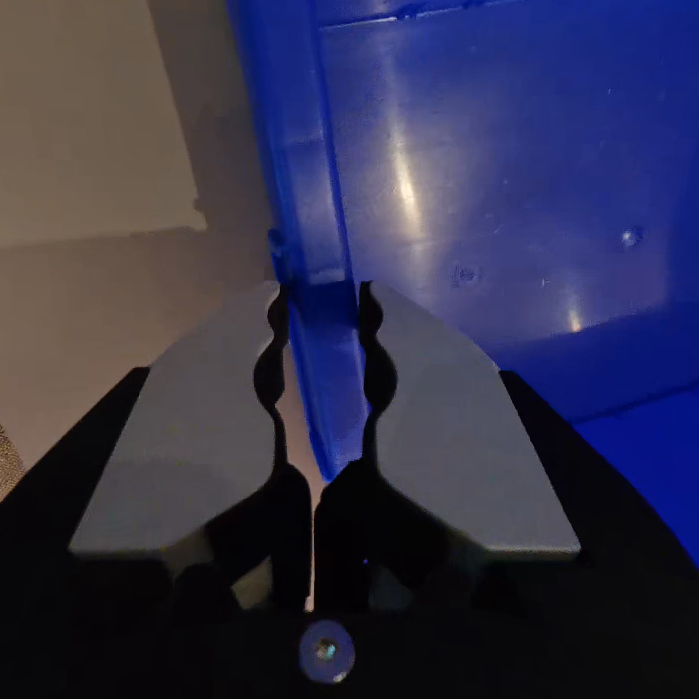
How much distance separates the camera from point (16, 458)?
3.024 feet

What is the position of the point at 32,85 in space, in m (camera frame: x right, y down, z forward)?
(-0.091, -0.076, 0.128)

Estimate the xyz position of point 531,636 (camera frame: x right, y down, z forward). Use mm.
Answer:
(19, 30, 55)

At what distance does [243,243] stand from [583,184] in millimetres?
132

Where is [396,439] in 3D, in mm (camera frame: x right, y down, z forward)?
(8, 14, 81)

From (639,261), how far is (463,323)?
83mm

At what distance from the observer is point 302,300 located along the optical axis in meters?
0.128

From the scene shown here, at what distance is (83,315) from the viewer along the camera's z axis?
15.9 cm

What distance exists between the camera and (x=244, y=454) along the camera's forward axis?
0.253ft

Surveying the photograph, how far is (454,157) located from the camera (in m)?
0.167

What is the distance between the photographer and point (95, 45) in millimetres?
128

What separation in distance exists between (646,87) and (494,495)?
0.589ft

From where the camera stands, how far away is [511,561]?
66mm

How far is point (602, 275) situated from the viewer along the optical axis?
0.683 feet

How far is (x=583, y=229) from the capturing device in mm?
195
